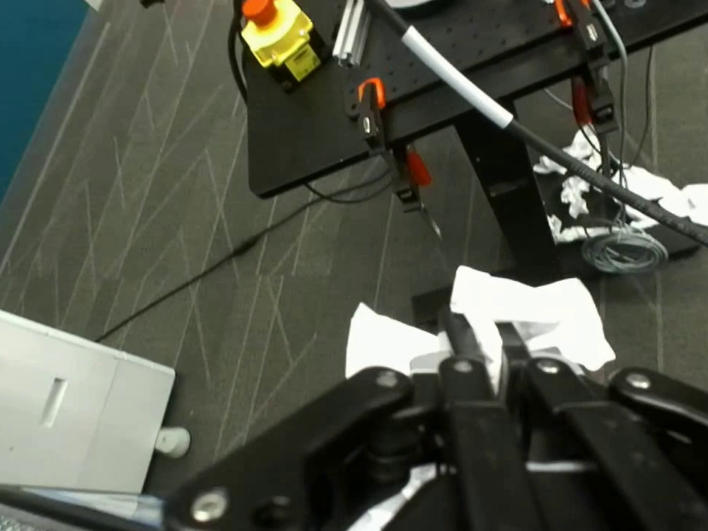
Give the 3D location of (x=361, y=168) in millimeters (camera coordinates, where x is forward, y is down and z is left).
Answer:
(1609, -288, -22)

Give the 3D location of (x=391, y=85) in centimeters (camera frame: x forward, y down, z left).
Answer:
(62.1, -20.6, -4.3)

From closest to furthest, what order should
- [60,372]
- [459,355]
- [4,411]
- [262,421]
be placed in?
1. [459,355]
2. [4,411]
3. [60,372]
4. [262,421]

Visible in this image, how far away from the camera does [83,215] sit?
2.14 m

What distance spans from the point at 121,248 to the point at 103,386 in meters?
0.75

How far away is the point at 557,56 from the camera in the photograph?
0.55 meters

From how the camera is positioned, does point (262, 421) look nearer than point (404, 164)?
No

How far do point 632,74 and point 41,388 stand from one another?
159.8 cm

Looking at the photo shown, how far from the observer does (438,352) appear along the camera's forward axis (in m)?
0.15

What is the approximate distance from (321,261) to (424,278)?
32.0 cm

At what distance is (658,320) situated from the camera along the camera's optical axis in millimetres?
1100

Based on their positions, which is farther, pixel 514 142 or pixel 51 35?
pixel 51 35

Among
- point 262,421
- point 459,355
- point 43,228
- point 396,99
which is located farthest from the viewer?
point 43,228

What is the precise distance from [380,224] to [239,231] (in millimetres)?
491

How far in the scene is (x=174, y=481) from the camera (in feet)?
4.81

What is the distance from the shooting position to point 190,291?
1.72 m

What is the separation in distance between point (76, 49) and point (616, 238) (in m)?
2.59

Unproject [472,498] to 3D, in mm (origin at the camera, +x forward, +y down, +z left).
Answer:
(77, 34, -17)

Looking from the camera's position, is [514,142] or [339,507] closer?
[339,507]

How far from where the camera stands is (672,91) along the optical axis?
1.30 meters

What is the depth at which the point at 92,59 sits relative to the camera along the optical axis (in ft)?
8.51

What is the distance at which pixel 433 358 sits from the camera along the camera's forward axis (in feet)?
0.48

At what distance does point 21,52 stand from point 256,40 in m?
2.28
